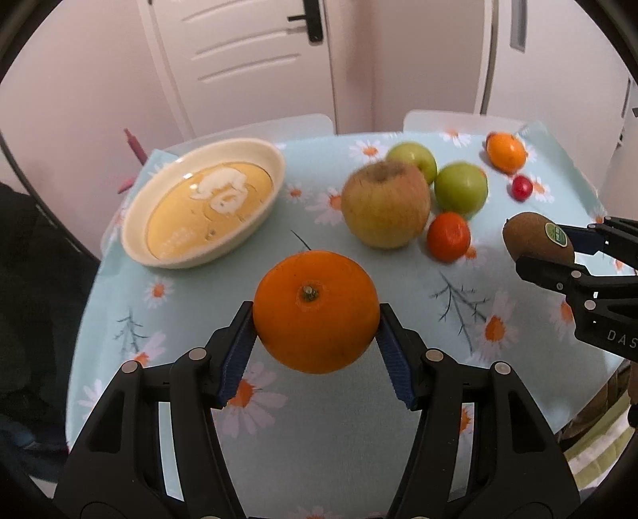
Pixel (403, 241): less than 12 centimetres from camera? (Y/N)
N

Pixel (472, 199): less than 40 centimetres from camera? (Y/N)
Y

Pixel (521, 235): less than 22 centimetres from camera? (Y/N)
Y

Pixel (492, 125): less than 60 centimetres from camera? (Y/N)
Y

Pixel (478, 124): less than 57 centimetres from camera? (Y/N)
Y

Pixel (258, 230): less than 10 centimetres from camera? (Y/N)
N

